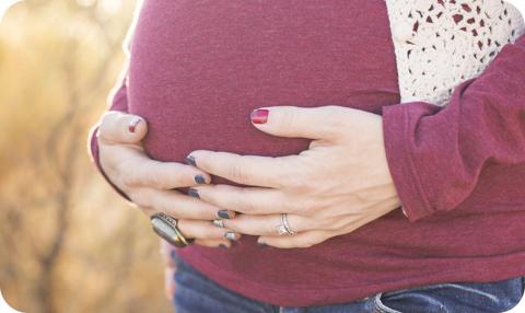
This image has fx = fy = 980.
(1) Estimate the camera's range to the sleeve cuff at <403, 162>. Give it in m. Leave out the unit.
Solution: 0.715
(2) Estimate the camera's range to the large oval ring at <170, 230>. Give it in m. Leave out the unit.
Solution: 0.834
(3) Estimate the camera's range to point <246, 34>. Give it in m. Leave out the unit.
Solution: 0.779
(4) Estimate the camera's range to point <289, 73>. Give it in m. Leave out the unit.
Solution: 0.763
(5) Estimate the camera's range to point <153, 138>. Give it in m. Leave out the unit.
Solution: 0.838
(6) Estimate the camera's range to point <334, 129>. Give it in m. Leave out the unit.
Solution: 0.725
